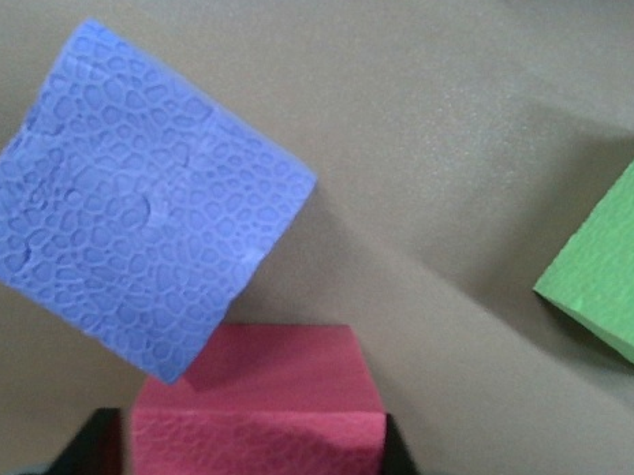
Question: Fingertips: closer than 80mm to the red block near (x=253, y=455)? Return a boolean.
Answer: true

